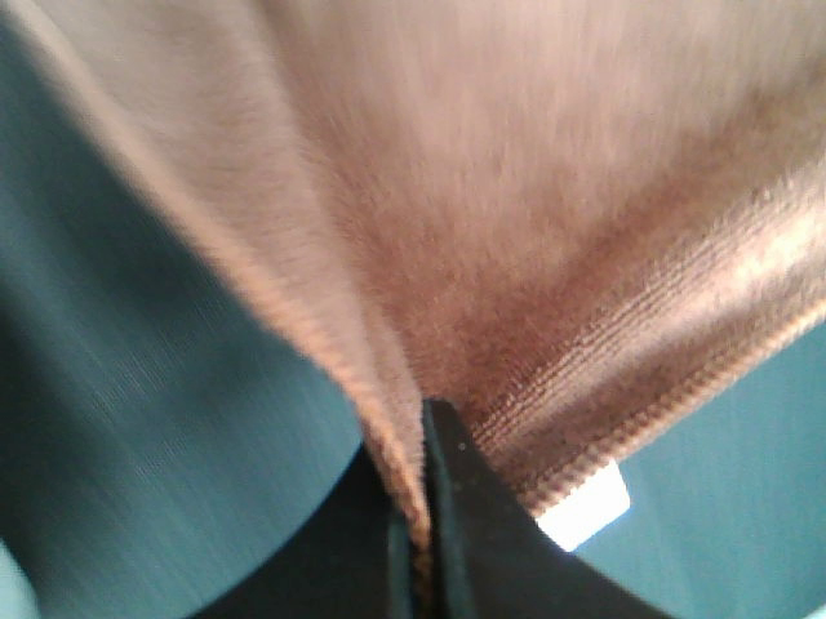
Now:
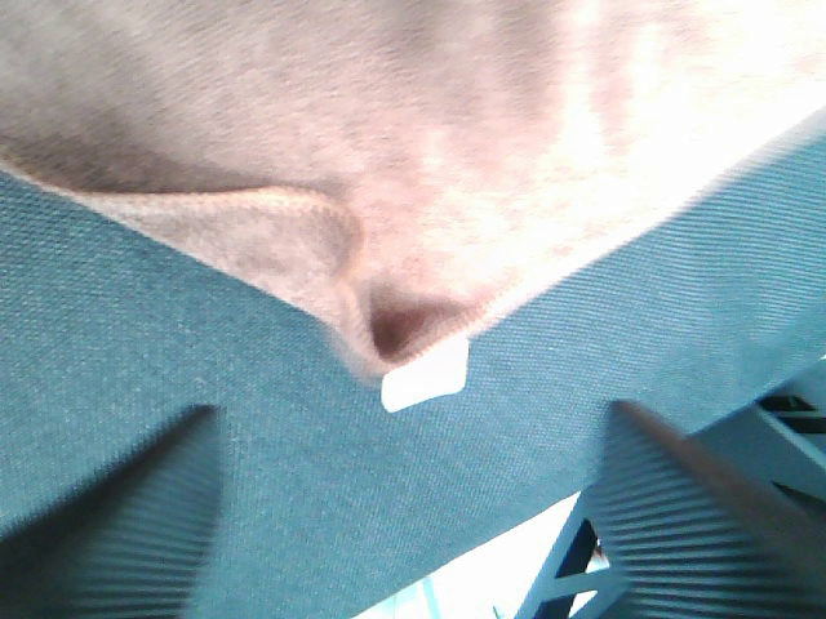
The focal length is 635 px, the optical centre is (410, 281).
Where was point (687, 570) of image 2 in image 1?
on the gripper
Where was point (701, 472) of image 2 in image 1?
on the gripper
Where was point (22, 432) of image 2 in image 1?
out of view
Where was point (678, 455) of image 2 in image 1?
on the gripper
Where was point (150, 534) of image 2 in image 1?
on the gripper
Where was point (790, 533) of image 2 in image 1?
on the gripper
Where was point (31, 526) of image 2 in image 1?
on the gripper
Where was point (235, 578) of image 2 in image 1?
out of view
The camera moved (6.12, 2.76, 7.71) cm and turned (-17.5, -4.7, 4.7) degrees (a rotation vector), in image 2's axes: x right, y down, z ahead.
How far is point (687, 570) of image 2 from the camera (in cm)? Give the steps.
Match in image 1: it moves with the camera, so can't triangulate
Estimated depth ~ 9.1 cm
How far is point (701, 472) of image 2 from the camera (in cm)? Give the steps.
Match in image 1: it moves with the camera, so can't triangulate
Estimated depth ~ 9.0 cm
